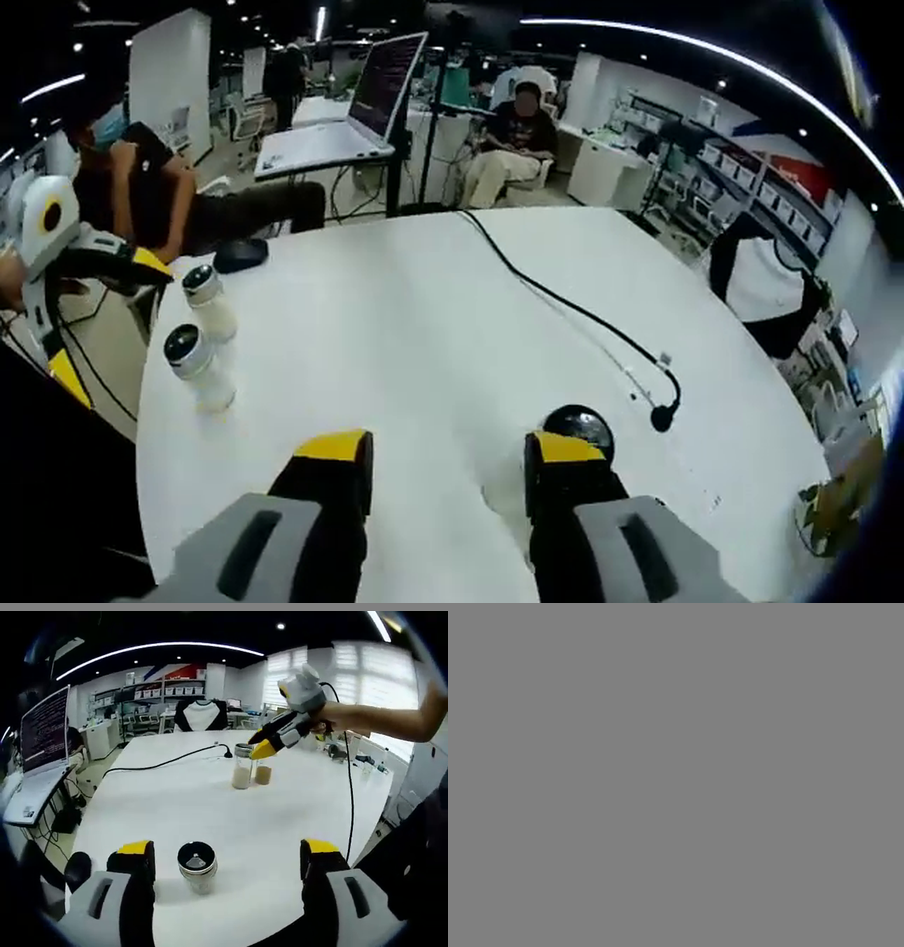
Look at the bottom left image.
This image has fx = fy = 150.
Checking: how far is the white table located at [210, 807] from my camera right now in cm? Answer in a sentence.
It's about 34.9 cm away.
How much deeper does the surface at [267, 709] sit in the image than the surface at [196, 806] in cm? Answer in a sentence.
My estimate is 231.1 cm.
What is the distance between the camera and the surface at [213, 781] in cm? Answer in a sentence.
That's 45.3 cm.
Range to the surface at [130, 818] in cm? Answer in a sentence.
I'd say 28.0 cm.
